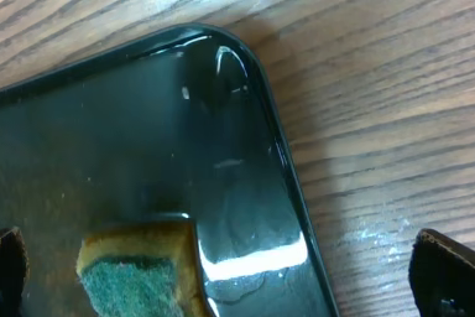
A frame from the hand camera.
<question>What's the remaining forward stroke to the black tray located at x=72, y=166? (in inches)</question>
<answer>3.7 in.</answer>
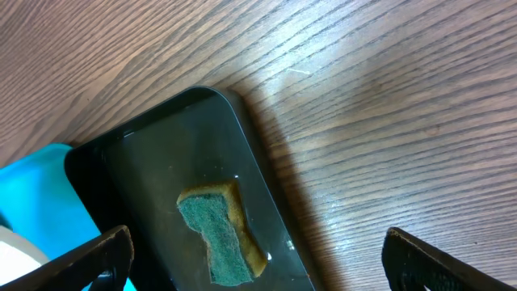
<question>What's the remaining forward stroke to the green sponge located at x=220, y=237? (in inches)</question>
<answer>4.0 in.</answer>
